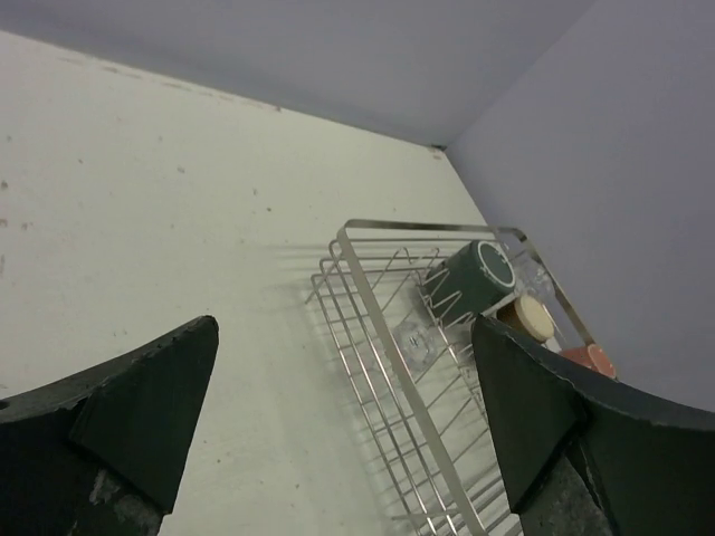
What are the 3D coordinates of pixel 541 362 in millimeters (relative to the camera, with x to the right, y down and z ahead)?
(40, 20, 97)

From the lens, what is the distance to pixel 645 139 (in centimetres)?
75.4

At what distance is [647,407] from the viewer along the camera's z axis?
7.0 cm

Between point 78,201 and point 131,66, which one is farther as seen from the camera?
point 131,66

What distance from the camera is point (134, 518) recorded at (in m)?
0.09

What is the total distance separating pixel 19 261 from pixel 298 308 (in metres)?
0.25

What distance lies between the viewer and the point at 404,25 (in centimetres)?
66.7

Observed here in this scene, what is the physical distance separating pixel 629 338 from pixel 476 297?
1.353 ft

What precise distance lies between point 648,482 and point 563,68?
0.96 m

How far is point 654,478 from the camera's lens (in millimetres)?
61

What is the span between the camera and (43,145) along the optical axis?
0.40m

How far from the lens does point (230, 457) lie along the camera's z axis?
13.84 inches

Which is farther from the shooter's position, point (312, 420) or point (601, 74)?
point (601, 74)

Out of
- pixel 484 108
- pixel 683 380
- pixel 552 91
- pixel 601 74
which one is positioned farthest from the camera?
pixel 484 108

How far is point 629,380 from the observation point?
780mm

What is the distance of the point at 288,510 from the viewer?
35.7 cm

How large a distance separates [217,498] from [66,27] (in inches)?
20.79

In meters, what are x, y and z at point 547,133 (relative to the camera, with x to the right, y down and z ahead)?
(0.369, -0.278, 0.870)

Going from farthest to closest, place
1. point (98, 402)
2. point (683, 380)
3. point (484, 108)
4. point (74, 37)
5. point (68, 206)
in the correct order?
point (484, 108)
point (683, 380)
point (74, 37)
point (68, 206)
point (98, 402)

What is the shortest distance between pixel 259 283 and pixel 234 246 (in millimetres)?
49

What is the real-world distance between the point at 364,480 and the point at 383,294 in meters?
0.24

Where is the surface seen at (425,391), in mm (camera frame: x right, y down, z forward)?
(74, 146, 530)

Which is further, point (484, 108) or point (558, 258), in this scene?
point (484, 108)
